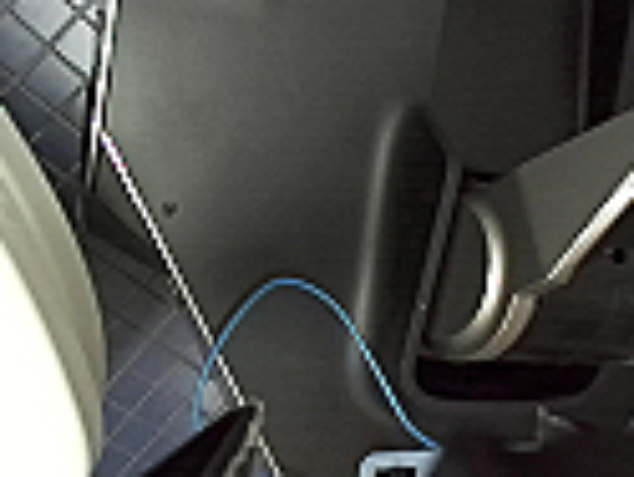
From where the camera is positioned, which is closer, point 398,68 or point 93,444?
point 93,444

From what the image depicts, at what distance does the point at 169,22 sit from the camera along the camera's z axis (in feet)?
0.928

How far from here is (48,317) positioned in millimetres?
162

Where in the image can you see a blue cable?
[291, 281]

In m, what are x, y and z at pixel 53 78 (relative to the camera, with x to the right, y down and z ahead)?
(-0.304, -0.184, 0.523)

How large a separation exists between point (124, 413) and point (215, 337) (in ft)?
1.380

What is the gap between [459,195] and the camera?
1.032 feet

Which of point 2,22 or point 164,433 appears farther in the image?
point 164,433

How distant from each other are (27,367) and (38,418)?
0.071 feet

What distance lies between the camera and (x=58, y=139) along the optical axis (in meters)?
0.537

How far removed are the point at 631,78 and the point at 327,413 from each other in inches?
15.97

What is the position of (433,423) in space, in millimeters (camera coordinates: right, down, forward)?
(96, 153, 372)

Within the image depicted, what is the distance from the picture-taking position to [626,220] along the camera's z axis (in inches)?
9.22

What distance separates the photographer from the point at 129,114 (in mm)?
279

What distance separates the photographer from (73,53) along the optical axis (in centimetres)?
52.3

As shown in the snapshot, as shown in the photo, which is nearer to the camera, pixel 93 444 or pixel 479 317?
pixel 93 444

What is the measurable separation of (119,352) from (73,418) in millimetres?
483

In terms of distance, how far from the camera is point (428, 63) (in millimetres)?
342
